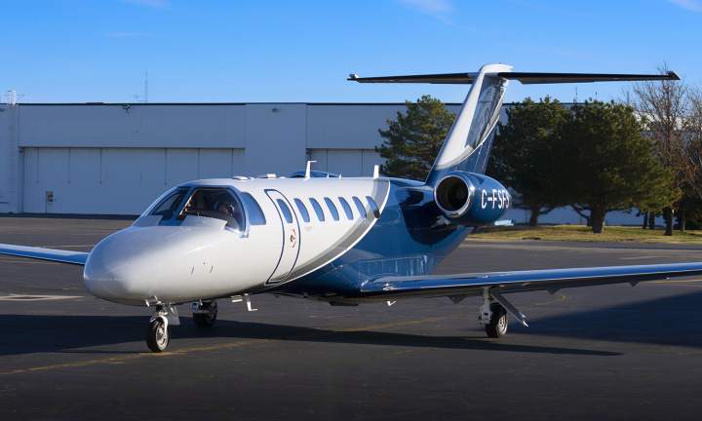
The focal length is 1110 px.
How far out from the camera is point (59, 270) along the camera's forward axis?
30.8 metres

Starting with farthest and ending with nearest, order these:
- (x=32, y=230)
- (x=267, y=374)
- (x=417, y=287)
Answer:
(x=32, y=230) → (x=417, y=287) → (x=267, y=374)

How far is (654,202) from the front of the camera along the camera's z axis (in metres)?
64.8

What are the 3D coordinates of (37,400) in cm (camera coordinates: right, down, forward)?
(-305, 185, 1084)

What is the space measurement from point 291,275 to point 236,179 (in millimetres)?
1600

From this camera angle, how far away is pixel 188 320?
62.5ft

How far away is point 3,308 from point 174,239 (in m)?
7.91

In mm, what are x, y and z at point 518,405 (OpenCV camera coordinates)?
(1626, 1901, 10820)

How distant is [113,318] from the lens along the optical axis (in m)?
19.2

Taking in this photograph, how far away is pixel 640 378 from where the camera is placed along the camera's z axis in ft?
41.7

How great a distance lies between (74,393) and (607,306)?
1388 cm

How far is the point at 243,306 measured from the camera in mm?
21469

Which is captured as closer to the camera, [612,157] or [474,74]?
[474,74]

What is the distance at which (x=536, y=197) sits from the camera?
2721 inches

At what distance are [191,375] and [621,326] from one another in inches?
348

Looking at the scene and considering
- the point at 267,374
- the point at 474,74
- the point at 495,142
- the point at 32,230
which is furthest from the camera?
the point at 495,142

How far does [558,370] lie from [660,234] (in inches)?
2307

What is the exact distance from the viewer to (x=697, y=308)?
2223cm

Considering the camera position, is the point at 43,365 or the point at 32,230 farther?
the point at 32,230

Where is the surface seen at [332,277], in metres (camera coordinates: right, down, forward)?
(-0.27, 1.01, 16.89)

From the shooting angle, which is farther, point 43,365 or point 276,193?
point 276,193

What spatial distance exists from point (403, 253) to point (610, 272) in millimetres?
3942

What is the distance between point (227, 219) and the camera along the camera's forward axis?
48.9 ft
